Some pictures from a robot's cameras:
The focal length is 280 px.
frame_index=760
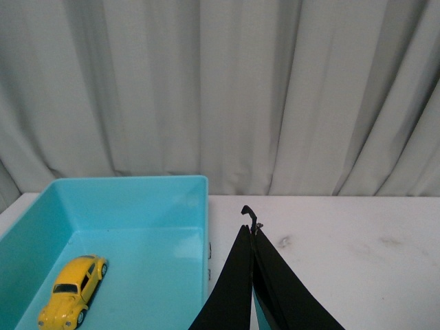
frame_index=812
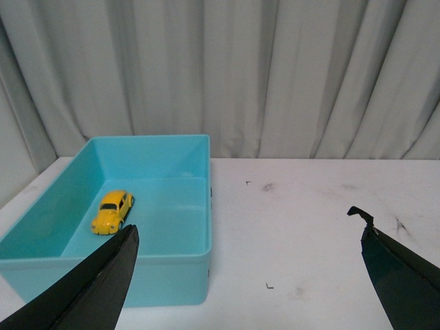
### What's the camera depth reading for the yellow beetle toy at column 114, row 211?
448 millimeters

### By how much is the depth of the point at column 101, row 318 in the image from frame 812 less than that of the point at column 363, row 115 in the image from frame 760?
384 millimeters

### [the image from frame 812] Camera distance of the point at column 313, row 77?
565 millimeters

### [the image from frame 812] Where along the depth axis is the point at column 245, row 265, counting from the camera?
405 millimeters

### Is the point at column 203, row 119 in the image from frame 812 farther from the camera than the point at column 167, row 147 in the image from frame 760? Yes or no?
Yes

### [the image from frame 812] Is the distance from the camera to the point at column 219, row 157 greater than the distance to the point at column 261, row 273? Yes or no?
Yes

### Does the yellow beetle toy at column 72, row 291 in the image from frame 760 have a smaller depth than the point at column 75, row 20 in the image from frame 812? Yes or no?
Yes

